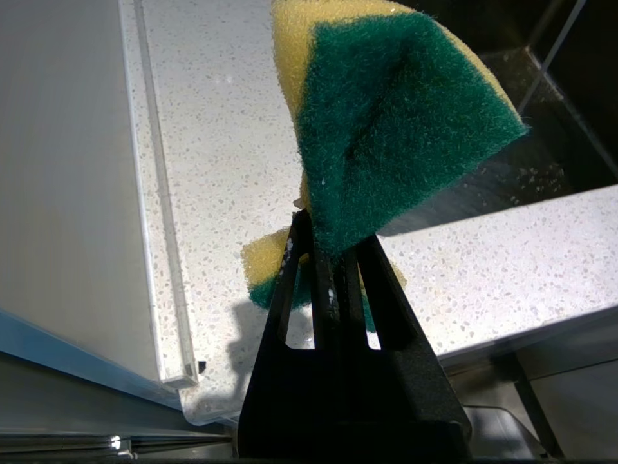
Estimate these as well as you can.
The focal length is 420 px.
**Question:** Would you say the surface at <524, 392> or the surface at <573, 308> is farther from the camera? Reply in plain English.
**Answer:** Of the two, the surface at <524, 392> and the surface at <573, 308>, the farther is the surface at <524, 392>.

**Question:** Would you say the surface at <235, 271> or the surface at <516, 74> is farther from the camera? Reply in plain English.
**Answer:** Of the two, the surface at <235, 271> and the surface at <516, 74>, the farther is the surface at <516, 74>.

**Question:** Would you say the surface at <533, 78> or the surface at <472, 261> is farther from the camera? Reply in plain English.
**Answer:** Of the two, the surface at <533, 78> and the surface at <472, 261>, the farther is the surface at <533, 78>.

**Question:** What's the distance from my viewpoint to the surface at <519, 150>? A rough figure will do. Reply in plain English.
**Answer:** Relative to the camera, the surface at <519, 150> sits at a depth of 26 inches.

**Question:** distance from the surface at <472, 261> to the surface at <573, 308>? A rough figure will do. Reply in plain English.
**Answer:** A string stretched from the surface at <472, 261> to the surface at <573, 308> would measure 3 inches.

**Question:** How far is the surface at <516, 74> to the surface at <235, 271>? A rough figure will do. Reply in plain English.
**Answer:** Going straight from the surface at <516, 74> to the surface at <235, 271> covers 25 inches.

**Question:** Kindly provide the distance between the surface at <519, 150> and the surface at <533, 78>. A rough figure will do. Reply in plain English.
**Answer:** A string stretched from the surface at <519, 150> to the surface at <533, 78> would measure 6 inches.

